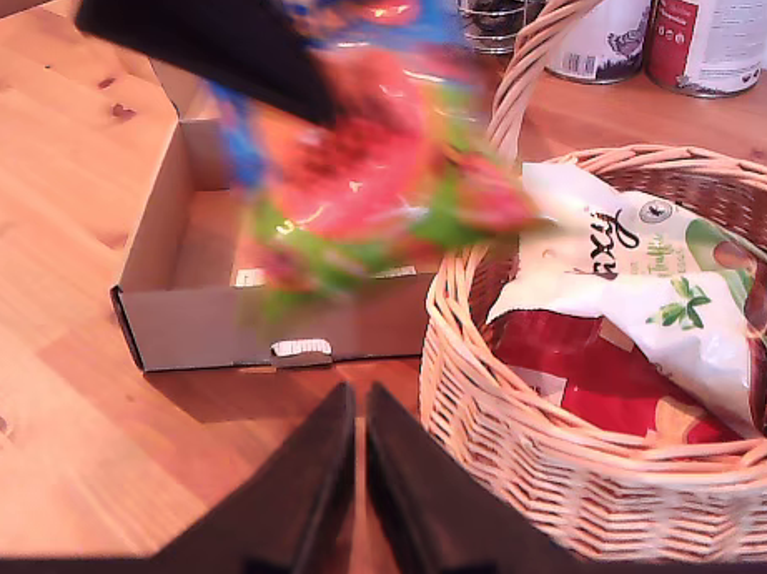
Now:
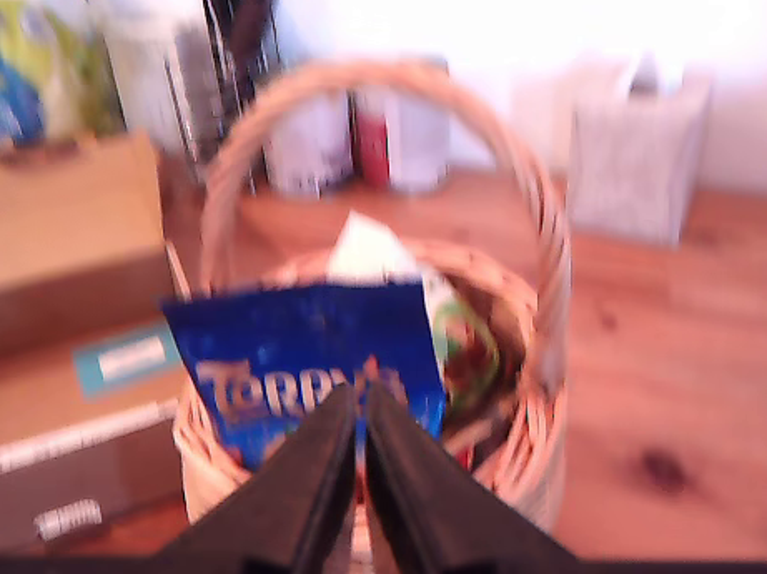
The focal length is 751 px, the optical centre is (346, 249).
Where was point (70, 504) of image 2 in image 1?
[304, 340]
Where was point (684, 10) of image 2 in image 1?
out of view
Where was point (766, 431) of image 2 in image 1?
out of view
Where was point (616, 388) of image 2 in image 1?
out of view
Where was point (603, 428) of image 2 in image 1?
out of view
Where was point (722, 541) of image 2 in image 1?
out of view
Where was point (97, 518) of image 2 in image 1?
[325, 356]
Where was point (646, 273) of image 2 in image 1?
out of view
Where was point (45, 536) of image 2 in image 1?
[278, 360]
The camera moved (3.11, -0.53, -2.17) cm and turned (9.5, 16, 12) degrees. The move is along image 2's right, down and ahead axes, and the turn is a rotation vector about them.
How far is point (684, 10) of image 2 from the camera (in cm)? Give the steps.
Match in image 1: out of view, so can't triangulate
Depth ≈ 67.6 cm
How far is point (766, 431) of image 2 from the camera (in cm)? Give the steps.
Match in image 1: out of view, so can't triangulate
Depth ≈ 46.4 cm
